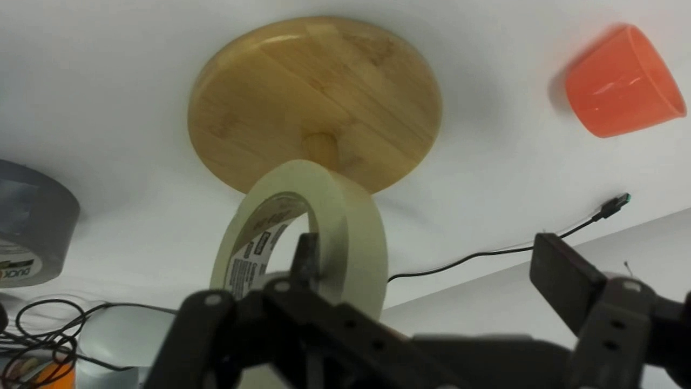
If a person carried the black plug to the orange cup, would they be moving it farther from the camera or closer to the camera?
closer
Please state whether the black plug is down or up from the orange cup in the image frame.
down
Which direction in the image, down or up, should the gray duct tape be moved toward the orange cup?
up
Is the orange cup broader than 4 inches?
no
